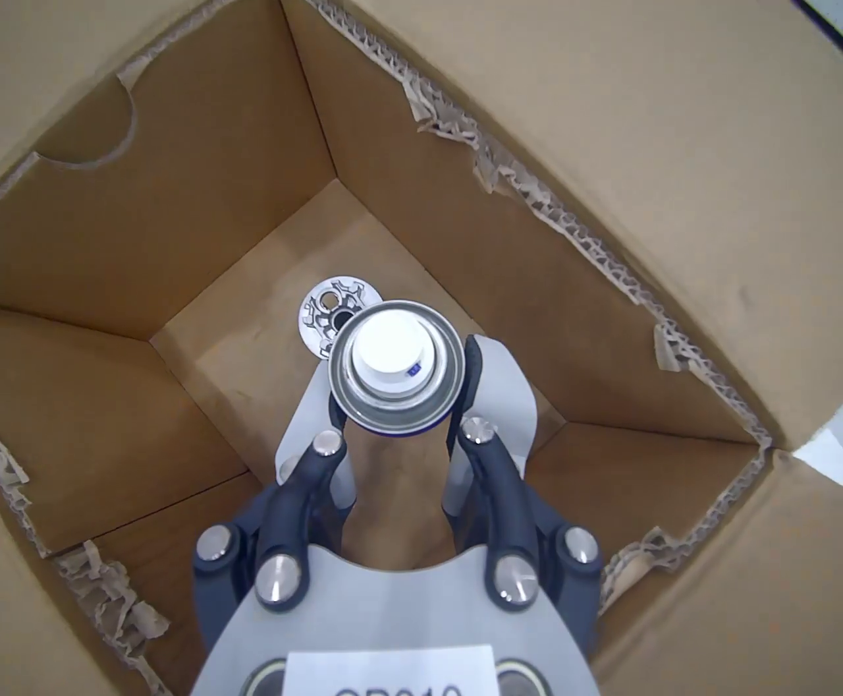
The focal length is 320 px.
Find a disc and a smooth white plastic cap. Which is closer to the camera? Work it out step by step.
Disc: at (323, 310), depth ≈ 21.3 cm
Smooth white plastic cap: at (385, 350), depth ≈ 8.8 cm
Compare the depths: 8.8 < 21.3
Closer to the camera: smooth white plastic cap
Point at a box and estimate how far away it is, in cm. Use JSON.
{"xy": [593, 165], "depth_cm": 11.3}
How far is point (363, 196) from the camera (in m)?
0.259
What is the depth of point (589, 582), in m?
0.064
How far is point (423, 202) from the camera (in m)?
0.186
